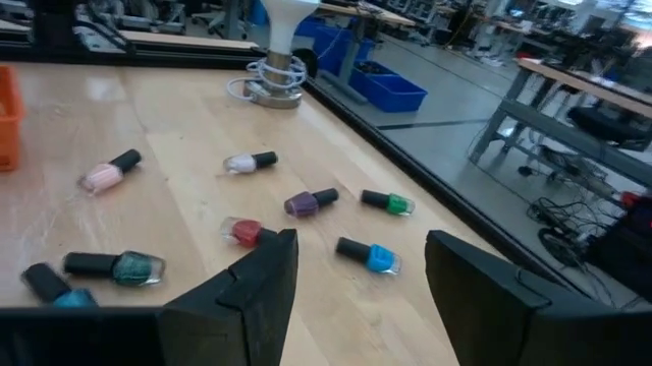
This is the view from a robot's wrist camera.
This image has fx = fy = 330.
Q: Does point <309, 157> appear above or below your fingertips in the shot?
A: above
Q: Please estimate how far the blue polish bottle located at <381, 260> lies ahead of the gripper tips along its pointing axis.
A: 15.7 cm
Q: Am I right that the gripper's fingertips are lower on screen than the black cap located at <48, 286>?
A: no
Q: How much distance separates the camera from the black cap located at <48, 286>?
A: 20.6 cm
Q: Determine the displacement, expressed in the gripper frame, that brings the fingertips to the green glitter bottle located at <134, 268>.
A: 14.5 cm to the left, then 8.0 cm down, then 9.6 cm forward
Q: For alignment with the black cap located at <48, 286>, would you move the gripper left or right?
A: left
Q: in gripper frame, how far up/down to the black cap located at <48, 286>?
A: 7.7 cm down
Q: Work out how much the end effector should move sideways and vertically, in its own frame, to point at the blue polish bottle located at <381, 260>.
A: 3.7 cm to the right, then 11.3 cm down
